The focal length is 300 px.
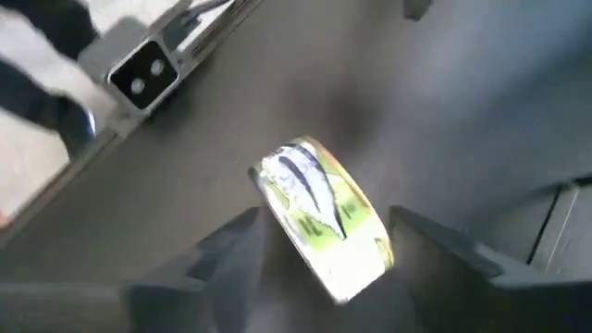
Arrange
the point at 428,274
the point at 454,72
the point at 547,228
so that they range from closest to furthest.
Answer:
the point at 428,274 < the point at 547,228 < the point at 454,72

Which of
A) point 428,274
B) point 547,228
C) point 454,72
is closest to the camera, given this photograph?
point 428,274

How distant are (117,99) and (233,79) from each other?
8.1cm

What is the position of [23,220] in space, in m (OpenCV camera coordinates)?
(-0.181, 0.035, 0.194)

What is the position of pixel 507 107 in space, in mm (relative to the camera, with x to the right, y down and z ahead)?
(160, -46, 232)

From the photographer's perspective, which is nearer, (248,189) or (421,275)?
(421,275)

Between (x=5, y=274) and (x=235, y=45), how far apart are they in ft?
0.711

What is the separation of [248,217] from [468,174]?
0.598 feet

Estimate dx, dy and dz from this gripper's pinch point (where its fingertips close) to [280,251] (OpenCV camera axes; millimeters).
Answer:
(-24, 36, 85)

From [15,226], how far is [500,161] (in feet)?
1.098

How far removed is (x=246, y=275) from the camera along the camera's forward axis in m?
0.082

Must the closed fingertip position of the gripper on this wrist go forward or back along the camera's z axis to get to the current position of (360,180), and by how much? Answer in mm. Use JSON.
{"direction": "forward", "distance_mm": 101}

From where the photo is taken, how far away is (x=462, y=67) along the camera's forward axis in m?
0.243

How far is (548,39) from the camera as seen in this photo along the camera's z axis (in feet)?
0.833

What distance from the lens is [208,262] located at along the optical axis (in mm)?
66

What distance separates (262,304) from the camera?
18.4cm

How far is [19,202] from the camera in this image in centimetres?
19.9

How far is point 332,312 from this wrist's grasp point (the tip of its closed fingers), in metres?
0.103

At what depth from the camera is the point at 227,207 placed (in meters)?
0.201

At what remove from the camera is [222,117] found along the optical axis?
0.221 metres

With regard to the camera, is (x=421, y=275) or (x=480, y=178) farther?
(x=480, y=178)

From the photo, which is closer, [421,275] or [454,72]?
[421,275]

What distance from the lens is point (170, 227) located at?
196 millimetres

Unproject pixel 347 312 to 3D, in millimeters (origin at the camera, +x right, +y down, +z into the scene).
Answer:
(28, 89, 184)

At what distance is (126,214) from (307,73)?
165 mm

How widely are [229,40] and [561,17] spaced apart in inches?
11.34

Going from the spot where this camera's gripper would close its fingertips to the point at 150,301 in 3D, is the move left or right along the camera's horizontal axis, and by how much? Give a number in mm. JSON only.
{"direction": "left", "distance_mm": 30}
